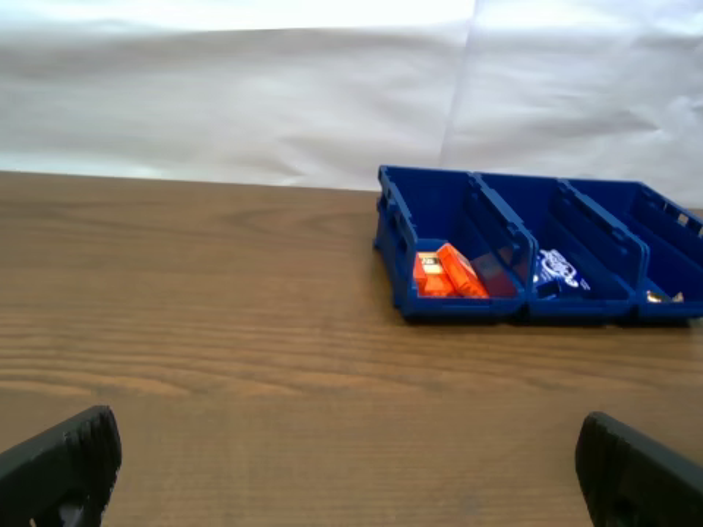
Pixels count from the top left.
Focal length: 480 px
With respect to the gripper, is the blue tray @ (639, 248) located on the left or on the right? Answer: Right.
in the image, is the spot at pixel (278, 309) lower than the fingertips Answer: No.
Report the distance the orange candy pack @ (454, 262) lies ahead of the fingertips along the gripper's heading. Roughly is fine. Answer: ~323 mm.
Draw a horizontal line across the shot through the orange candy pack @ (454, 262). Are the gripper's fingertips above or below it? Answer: Below.
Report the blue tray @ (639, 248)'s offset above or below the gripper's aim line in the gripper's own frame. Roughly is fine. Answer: Down 87 mm.
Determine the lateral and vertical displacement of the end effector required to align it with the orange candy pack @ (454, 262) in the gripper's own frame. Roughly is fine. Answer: Right 85 mm, down 118 mm.
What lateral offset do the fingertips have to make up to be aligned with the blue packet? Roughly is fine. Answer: Right 170 mm.
